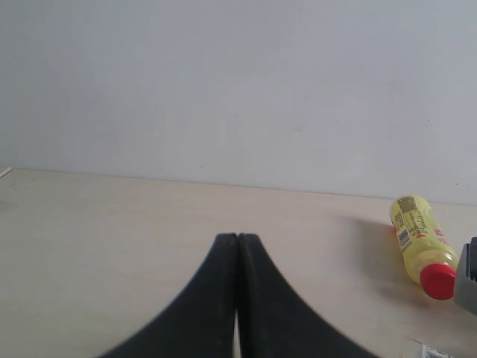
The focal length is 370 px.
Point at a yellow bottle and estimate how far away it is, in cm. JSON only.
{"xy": [417, 239], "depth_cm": 48.7}
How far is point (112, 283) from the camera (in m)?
0.430
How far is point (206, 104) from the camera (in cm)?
64.1
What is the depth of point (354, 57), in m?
0.613
